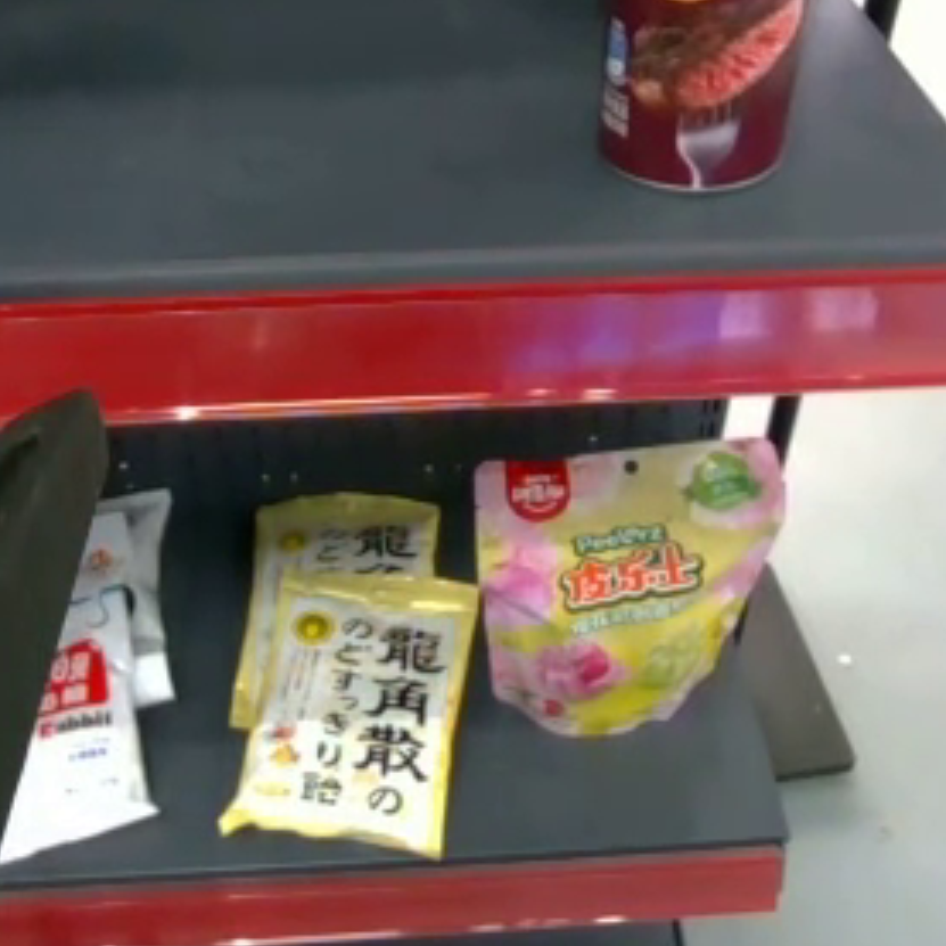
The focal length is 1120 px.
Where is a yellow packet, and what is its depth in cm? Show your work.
Pixel: (353, 739)
Opposite edges: (267, 696), (452, 724)
Size in the image = sqrt((452 - 267)^2 + (724 - 696)^2) = 187 px
Actual size: about 12.2 cm
Distance = focal length * actual size / size in the image = 1120 * 12.2 / 187 = 73.1 cm
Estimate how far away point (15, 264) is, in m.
0.355
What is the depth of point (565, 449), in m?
0.818
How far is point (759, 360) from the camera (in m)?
0.369
